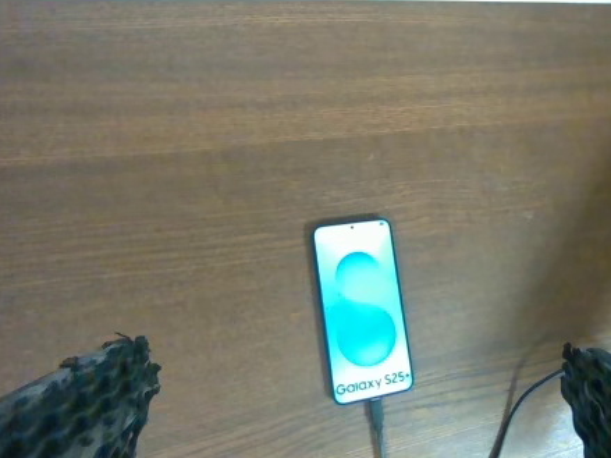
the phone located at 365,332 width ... 75 mm
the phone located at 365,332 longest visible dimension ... 157 mm
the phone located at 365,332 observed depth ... 407 mm
